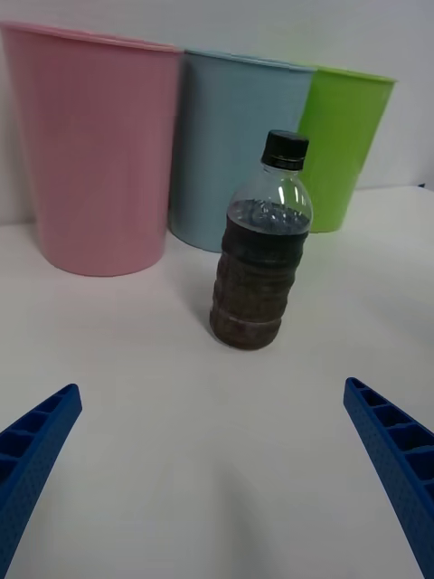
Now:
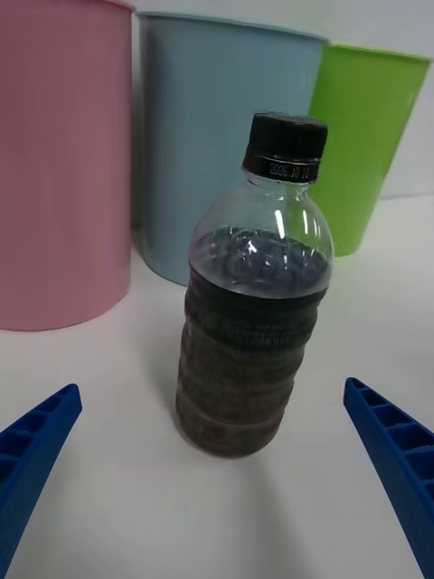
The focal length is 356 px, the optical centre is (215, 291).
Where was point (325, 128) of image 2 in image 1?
[307, 141]
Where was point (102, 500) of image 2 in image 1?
[171, 364]
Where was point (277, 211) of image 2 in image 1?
[280, 187]
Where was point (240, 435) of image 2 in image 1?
[255, 330]
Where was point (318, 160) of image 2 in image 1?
[303, 158]
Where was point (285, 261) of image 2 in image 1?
[284, 217]
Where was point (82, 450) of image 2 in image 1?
[153, 341]
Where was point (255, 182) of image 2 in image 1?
[268, 170]
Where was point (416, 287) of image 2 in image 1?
[384, 255]
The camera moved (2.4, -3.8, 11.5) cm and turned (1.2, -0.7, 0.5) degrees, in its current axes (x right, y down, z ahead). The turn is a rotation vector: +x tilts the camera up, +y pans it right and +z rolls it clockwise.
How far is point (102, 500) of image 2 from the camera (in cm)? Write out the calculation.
In image 1: (171, 364)
Lens distortion: small
With the camera's turn undone = (171, 364) rotated by (-1.2, 0.7, -0.5) degrees = (176, 372)
Disparity in y = 372 - 500 = -128 px
Pixels from centre = 372 - 291 = 81 px
Depth = (focal length × move down - pixels from centre × move ahead) / disparity = (356 × (-3.8) - 81 × 11.5) / (-128) = (-1352.8 - 931.5) / (-128) = -2284.3 / (-128) = 17.8 cm
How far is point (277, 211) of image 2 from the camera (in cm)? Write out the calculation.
In image 1: (280, 187)
Lens distortion: small
With the camera's turn undone = (280, 187) rotated by (-1.2, 0.7, -0.5) degrees = (283, 194)
Disparity in y = 194 - 211 = -17 px
Pixels from centre = 194 - 291 = -97 px
Depth = (focal length × move down - pixels from centre × move ahead) / disparity = (356 × (-3.8) - (-97) × 11.5) / (-17) = (-1352.8 - (-1115.5)) / (-17) = -237.3 / (-17) = 14.0 cm
